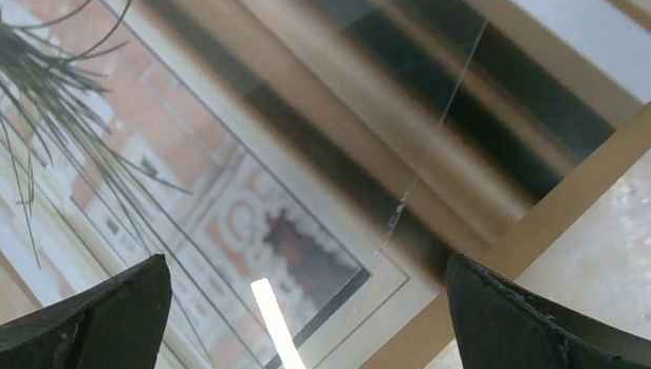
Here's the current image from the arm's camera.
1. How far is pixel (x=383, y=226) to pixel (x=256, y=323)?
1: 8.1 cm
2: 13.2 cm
1: 8.1 cm
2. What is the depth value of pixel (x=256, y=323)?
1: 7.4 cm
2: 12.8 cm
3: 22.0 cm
3: 22.0 cm
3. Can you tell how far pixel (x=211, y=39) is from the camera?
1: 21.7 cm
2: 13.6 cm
1: 21.7 cm
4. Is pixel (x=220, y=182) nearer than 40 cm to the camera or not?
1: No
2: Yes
2: Yes
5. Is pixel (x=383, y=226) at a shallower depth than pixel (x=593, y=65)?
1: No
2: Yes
1: No
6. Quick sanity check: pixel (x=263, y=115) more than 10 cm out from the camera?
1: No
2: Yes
2: Yes
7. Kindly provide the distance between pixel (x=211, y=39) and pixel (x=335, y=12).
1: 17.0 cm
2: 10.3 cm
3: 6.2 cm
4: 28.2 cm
3: 6.2 cm
